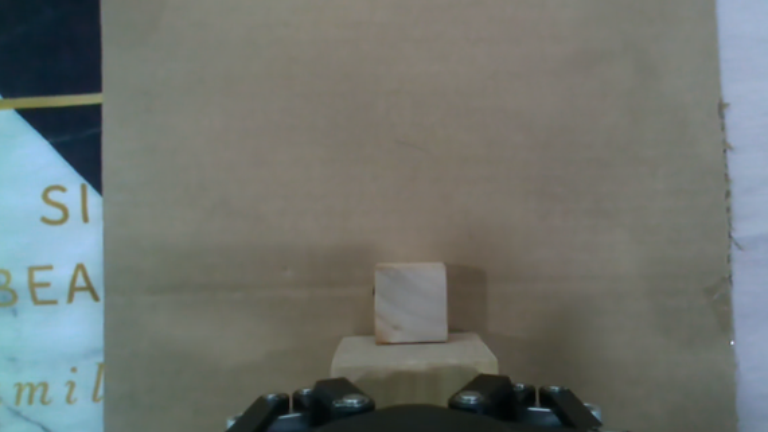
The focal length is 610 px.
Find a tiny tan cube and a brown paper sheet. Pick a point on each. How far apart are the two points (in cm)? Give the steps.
Tiny tan cube: pixel (412, 303), depth ~ 21.2 cm
Brown paper sheet: pixel (390, 139), depth ~ 28.2 cm
Gap in the image plane ~ 6.7 cm
Depth gap = 28.2 - 21.2 = 7.0 cm
Total distance = sqrt(gap in the image plane**2 + depth gap**2) = sqrt(6.7**2 + 7.0**2) = 9.7 cm
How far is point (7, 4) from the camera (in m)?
0.281
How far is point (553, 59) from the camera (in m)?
0.286
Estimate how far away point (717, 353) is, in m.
0.284
